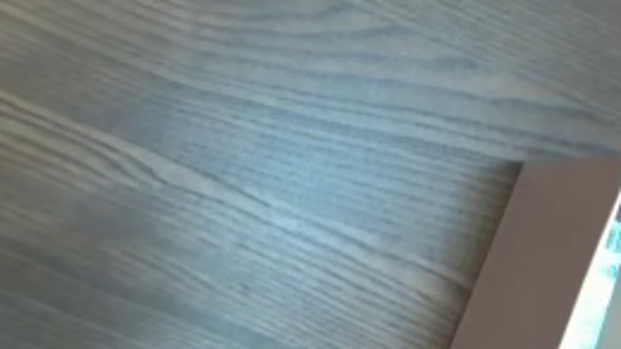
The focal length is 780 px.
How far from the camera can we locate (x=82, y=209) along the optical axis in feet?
1.356

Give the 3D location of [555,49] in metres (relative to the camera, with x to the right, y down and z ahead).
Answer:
(0.146, -0.076, 0.480)

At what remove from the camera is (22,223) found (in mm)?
406

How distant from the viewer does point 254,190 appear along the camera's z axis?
43.5 centimetres

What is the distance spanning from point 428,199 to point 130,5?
0.665 ft

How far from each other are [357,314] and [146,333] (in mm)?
117

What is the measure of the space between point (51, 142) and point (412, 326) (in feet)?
0.741

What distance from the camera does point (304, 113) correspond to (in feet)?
1.453

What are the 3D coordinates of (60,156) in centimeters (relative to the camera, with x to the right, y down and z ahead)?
(-13.6, -1.0, 41.1)

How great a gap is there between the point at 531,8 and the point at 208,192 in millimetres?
224

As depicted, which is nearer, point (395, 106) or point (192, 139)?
point (192, 139)

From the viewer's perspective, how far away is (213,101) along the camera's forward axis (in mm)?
431

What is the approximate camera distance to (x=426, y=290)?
45.7cm

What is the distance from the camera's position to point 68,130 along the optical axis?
41.2 cm

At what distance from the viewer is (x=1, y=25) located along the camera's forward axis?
40.5 centimetres

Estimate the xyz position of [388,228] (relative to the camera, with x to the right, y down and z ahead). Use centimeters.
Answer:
(4.3, 3.0, 45.2)

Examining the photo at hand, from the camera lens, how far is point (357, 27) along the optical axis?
451mm

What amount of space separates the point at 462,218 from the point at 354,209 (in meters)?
0.064

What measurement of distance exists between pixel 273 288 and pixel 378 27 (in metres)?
0.161
